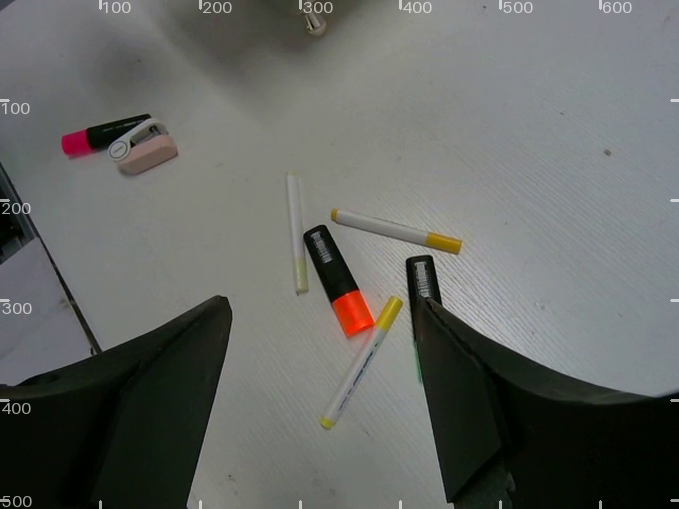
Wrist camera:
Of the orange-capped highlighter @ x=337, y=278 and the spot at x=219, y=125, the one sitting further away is the spot at x=219, y=125.
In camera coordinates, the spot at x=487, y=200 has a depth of 15 inches.
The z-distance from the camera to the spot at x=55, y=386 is 3 inches.
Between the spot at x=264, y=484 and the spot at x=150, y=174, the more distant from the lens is the spot at x=150, y=174.
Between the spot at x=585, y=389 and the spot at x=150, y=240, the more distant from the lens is the spot at x=150, y=240.
